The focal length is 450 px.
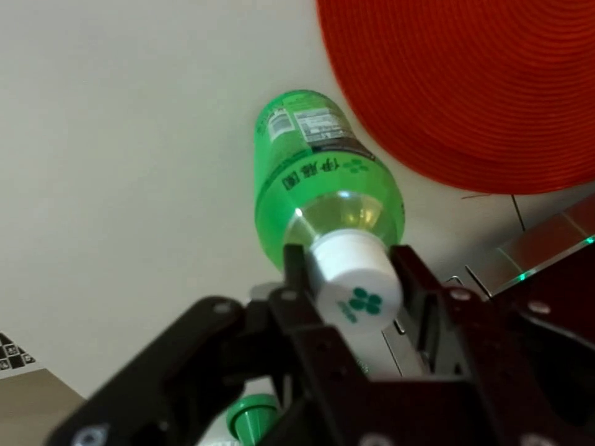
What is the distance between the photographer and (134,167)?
339 mm

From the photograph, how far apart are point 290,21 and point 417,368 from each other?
0.269m

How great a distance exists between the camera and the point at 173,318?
0.417 metres

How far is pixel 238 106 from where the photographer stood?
1.078 feet

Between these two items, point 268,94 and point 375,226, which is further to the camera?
point 268,94

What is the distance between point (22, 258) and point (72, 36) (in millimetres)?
187

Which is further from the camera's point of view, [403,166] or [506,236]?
[506,236]

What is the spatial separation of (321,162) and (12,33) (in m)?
0.231

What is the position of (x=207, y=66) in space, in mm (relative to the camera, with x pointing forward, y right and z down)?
(311, -63, -108)

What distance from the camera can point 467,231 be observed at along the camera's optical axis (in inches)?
16.41

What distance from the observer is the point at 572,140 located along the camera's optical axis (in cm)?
38.1

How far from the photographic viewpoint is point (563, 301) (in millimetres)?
335

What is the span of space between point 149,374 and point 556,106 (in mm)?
377

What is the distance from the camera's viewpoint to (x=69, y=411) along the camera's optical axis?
780 mm

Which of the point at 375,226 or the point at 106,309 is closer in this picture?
the point at 375,226

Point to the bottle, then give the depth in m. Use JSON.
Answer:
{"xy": [325, 180], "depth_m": 0.190}

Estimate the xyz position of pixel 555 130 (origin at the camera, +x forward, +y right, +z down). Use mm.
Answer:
(374, 203, -73)

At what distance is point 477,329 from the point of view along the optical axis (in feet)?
0.353
